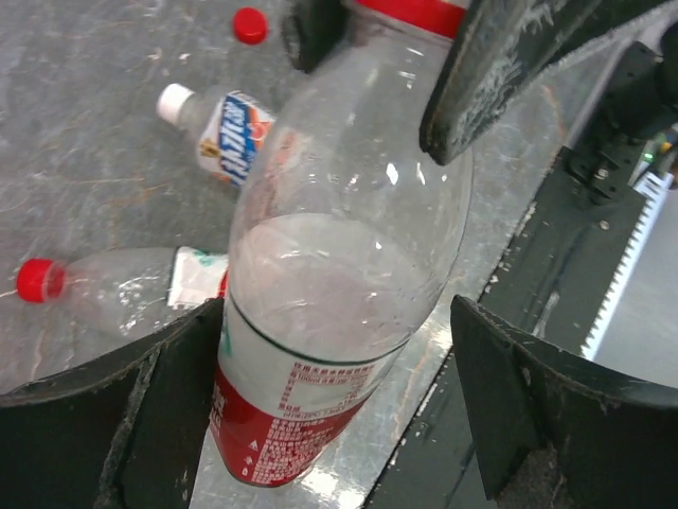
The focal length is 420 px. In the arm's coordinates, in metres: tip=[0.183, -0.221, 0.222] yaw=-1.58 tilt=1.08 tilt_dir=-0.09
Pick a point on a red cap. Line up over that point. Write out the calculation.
Red cap: at (40, 276)
Spot straight below the gripper: (339, 310)
Gap right in the picture ≈ -0.184 m
Gap up in the picture ≈ 0.034 m
Picture right, in the arm's axes = (cos(yaw), sin(yaw)) = (cos(-1.58), sin(-1.58)) = (-0.009, -1.000)
Picture up, in the arm's axes = (-sin(yaw), cos(yaw)) = (1.000, -0.009)
Move = gap right * picture right + gap up * picture up = -0.184 * (-0.009, -1.000) + 0.034 * (1.000, -0.009) = (0.036, 0.184) m
Target = tip + move = (0.183, -0.221) + (0.036, 0.184) = (0.219, -0.037) m
Length of the move = sqrt(0.036^2 + 0.184^2) = 0.187 m
Lined up before moving (within 0.02 m)? 0.187 >= 0.02, so no
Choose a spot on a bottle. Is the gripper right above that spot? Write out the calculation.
Bottle: at (128, 292)
Spot straight below the gripper: (339, 310)
Gap right in the picture ≈ -0.125 m
Gap up in the picture ≈ 0.025 m
Picture right, in the arm's axes = (cos(yaw), sin(yaw)) = (cos(-1.58), sin(-1.58)) = (-0.009, -1.000)
Picture up, in the arm's axes = (-sin(yaw), cos(yaw)) = (1.000, -0.009)
Move = gap right * picture right + gap up * picture up = -0.125 * (-0.009, -1.000) + 0.025 * (1.000, -0.009) = (0.026, 0.125) m
Target = tip + move = (0.183, -0.221) + (0.026, 0.125) = (0.209, -0.096) m
Length of the move = sqrt(0.026^2 + 0.125^2) = 0.128 m
Lined up (within 0.02 m)? 0.128 >= 0.02, so no
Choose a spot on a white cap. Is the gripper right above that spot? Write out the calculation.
White cap: at (175, 94)
Spot straight below the gripper: (339, 310)
Gap right in the picture ≈ -0.107 m
Gap up in the picture ≈ 0.178 m
Picture right, in the arm's axes = (cos(yaw), sin(yaw)) = (cos(-1.58), sin(-1.58)) = (-0.009, -1.000)
Picture up, in the arm's axes = (-sin(yaw), cos(yaw)) = (1.000, -0.009)
Move = gap right * picture right + gap up * picture up = -0.107 * (-0.009, -1.000) + 0.178 * (1.000, -0.009) = (0.179, 0.105) m
Target = tip + move = (0.183, -0.221) + (0.179, 0.105) = (0.362, -0.116) m
Length of the move = sqrt(0.179^2 + 0.105^2) = 0.208 m
Lined up (within 0.02 m)? 0.208 >= 0.02, so no
